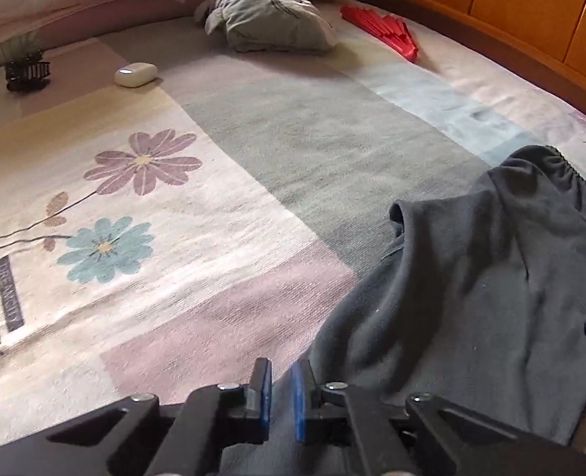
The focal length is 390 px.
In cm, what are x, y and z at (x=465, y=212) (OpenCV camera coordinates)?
(14.0, -2.3, 29.9)

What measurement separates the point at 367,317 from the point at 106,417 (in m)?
0.17

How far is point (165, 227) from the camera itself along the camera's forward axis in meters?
0.28

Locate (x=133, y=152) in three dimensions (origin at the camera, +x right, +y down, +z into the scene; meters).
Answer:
(-0.150, -0.083, 0.348)

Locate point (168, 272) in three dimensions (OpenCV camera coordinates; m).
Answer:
(-0.083, 0.022, 0.254)

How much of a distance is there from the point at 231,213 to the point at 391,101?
0.29 m

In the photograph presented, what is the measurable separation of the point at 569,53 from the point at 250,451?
909 millimetres

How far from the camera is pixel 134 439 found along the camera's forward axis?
0.07 m

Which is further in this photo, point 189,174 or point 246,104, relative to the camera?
point 246,104

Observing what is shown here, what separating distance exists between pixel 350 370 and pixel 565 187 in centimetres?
36.0

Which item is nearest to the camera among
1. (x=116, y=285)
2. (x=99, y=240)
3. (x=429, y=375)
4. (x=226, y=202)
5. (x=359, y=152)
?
(x=429, y=375)

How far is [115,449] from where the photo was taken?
0.206 feet

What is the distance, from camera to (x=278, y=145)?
1.214ft

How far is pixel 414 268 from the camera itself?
0.25m

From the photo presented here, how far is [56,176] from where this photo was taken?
0.32 meters

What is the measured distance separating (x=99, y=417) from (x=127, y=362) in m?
0.14

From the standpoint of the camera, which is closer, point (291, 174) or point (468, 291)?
point (468, 291)

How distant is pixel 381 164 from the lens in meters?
0.36

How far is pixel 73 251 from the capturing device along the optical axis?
0.26 meters

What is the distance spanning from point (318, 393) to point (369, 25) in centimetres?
78.0

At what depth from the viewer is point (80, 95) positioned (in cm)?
42.6

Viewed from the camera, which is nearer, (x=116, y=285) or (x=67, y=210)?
(x=116, y=285)

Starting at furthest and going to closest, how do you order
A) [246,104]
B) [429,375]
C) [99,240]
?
[246,104], [99,240], [429,375]
